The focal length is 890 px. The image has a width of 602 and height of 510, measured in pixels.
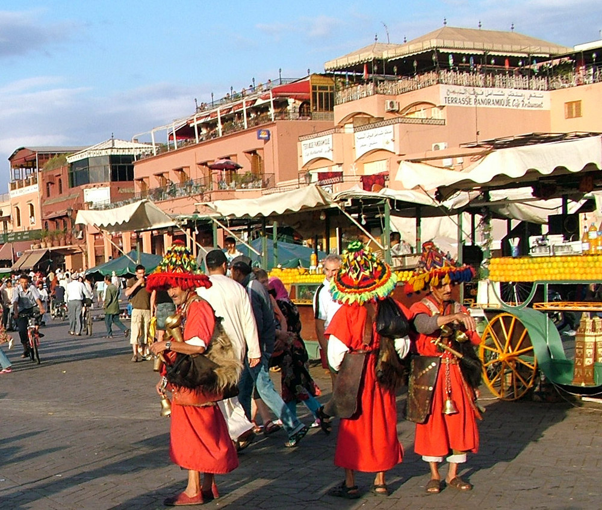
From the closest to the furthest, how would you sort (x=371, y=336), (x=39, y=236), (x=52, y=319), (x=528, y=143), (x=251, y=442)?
(x=371, y=336)
(x=251, y=442)
(x=528, y=143)
(x=52, y=319)
(x=39, y=236)

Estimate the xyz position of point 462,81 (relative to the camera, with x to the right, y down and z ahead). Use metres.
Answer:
(6.72, -7.20, 37.03)

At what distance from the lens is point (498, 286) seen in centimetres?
976

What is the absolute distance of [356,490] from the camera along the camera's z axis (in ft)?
19.9

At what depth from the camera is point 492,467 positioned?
6828 millimetres

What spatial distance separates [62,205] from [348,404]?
6269 cm

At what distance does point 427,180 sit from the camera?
1038 centimetres

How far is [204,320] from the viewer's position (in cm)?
589

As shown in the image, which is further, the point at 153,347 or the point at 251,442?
the point at 251,442

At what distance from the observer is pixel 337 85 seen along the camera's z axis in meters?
43.0

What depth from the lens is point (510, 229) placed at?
47.2 feet

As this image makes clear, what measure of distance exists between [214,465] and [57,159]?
63.9 metres

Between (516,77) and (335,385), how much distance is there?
35.2 meters

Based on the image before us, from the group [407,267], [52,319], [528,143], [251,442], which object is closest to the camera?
[251,442]

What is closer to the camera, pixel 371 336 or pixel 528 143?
pixel 371 336

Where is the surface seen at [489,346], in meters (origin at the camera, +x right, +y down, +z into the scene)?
(2.07, 1.01, 9.80)

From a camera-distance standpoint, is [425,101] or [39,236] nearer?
[425,101]

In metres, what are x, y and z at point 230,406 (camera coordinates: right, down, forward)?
(-0.57, 1.24, 7.29)

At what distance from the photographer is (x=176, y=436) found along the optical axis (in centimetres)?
591

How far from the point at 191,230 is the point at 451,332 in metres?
14.3

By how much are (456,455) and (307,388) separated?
2407 millimetres

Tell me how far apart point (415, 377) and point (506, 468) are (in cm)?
122

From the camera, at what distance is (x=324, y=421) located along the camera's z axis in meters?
8.38
